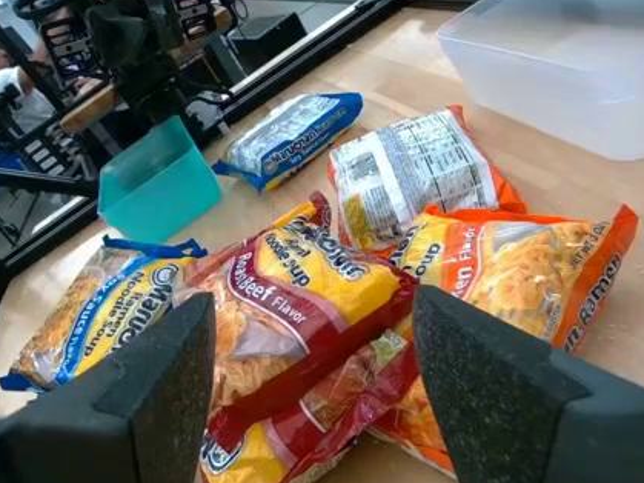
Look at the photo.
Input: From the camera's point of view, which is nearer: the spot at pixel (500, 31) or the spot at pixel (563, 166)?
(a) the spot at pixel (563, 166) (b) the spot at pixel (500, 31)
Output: (a)
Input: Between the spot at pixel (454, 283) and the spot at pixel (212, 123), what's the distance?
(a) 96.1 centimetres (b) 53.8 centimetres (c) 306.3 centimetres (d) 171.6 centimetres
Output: (b)
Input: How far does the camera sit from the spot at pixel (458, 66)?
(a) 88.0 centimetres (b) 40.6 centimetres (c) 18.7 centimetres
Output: (b)
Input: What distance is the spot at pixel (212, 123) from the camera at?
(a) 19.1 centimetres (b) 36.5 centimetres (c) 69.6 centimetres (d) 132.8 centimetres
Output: (c)
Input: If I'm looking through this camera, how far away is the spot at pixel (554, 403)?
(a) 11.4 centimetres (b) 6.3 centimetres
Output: (b)
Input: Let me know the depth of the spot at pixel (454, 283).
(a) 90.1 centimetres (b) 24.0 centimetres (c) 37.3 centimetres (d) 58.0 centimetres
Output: (b)
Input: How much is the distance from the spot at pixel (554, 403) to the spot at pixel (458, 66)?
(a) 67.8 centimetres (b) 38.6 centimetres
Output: (b)
